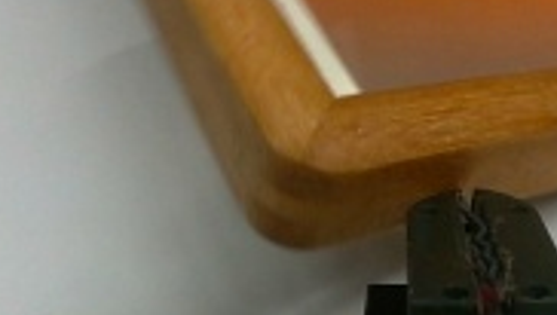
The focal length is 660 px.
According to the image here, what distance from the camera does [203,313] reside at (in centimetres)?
13.9

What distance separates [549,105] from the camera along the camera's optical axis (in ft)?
0.339

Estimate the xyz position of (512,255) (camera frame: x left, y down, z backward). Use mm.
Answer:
(-30, 12, -81)

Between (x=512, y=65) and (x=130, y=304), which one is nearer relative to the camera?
(x=512, y=65)

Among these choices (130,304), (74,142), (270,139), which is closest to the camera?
(270,139)

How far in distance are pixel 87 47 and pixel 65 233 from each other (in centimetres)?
5.8

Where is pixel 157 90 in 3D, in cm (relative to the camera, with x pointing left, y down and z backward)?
(2.9, -1.6, -17.8)

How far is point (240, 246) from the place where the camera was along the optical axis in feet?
0.486

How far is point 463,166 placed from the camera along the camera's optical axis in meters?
0.099

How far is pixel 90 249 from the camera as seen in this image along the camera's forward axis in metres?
0.150

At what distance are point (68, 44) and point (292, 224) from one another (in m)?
0.115

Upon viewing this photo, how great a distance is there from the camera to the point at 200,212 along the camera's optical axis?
0.507 feet

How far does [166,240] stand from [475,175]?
74mm

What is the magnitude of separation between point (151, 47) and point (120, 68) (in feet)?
0.034

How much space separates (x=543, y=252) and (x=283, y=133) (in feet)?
0.130

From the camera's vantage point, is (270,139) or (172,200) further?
(172,200)

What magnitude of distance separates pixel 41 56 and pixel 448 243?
0.135 metres

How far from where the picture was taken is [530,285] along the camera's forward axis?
0.074 m

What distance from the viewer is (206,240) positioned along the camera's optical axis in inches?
5.90

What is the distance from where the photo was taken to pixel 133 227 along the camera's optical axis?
0.502 ft

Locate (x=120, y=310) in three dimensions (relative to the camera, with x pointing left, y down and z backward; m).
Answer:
(0.031, 0.032, -0.141)

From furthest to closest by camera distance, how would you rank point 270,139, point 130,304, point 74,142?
point 74,142 > point 130,304 > point 270,139

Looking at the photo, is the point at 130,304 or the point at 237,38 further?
the point at 130,304
